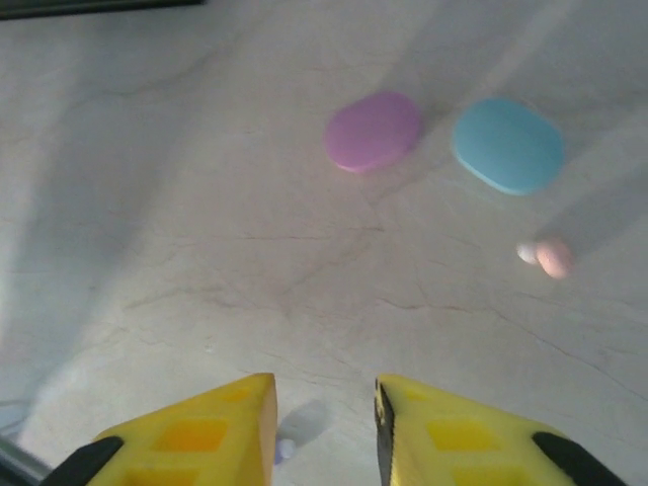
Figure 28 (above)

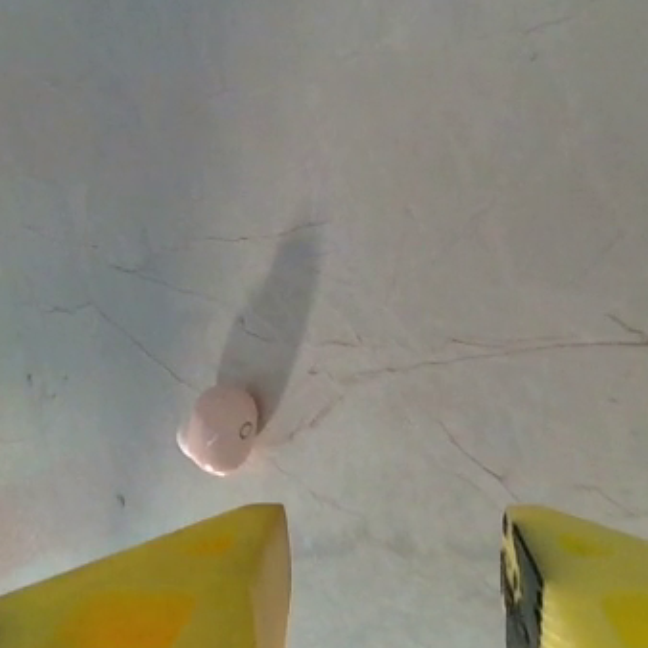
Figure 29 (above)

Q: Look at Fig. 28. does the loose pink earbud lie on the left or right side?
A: right
